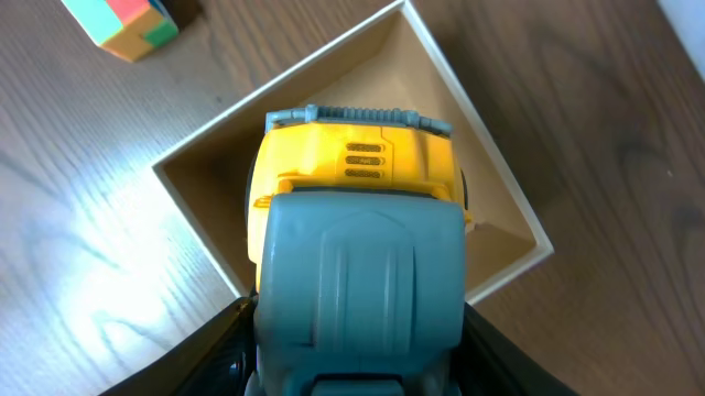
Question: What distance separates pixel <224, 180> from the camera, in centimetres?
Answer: Approximately 31.5 cm.

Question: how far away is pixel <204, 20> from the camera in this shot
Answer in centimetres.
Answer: Approximately 30.3 cm.

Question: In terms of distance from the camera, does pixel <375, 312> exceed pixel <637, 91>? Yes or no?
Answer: No.

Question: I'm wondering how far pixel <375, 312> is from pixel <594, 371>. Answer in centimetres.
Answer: Approximately 40.0 cm.

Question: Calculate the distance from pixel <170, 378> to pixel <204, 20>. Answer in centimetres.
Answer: Approximately 31.7 cm.

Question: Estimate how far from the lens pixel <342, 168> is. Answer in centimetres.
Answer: Approximately 8.4 cm.

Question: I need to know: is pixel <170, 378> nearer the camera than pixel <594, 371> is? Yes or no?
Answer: Yes.

